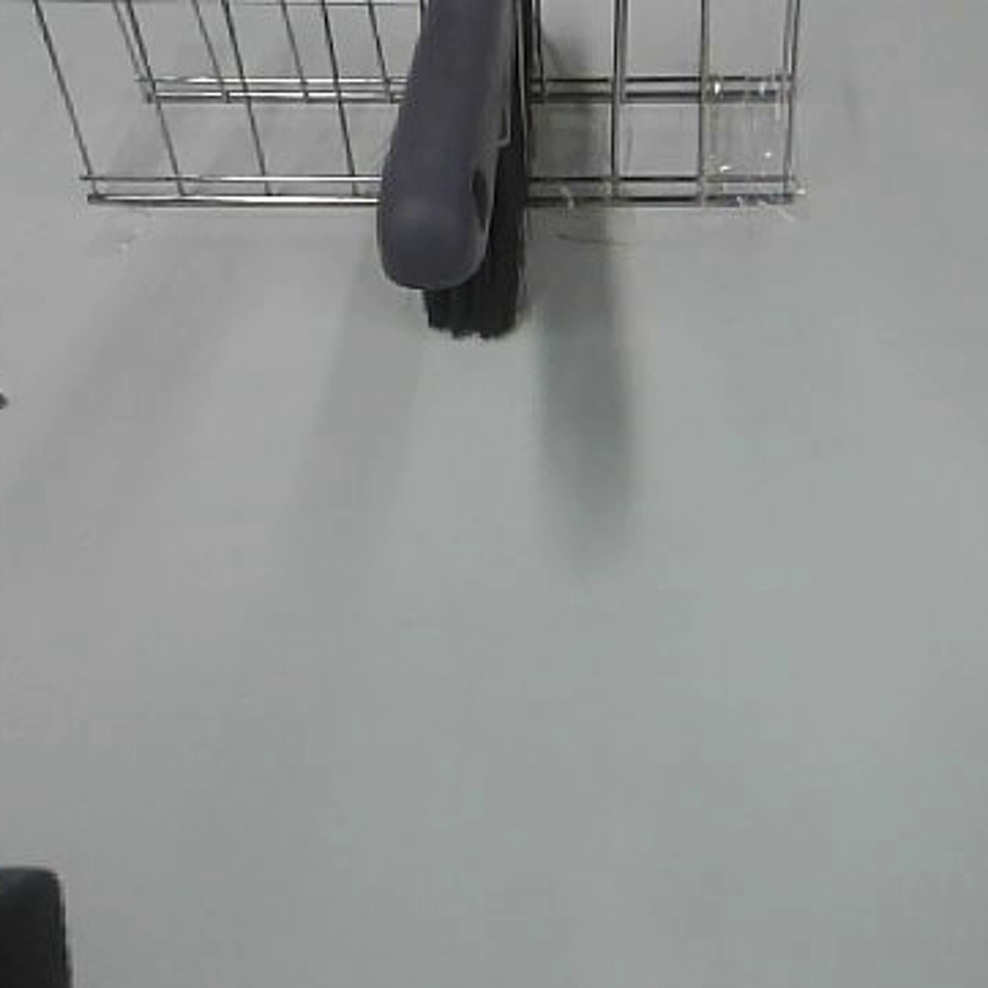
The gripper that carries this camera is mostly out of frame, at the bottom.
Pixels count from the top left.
Report the distance the brush handle at x=435, y=203 lies ahead of the fingertips along the gripper's heading. Use mm. Just the number. Answer: 264
right of the claw: the brush handle at x=435, y=203? Reply YES or NO. Answer: NO
As seen by the hand camera, should the hand move up or down to line up on the brush handle at x=435, y=203? Answer: up
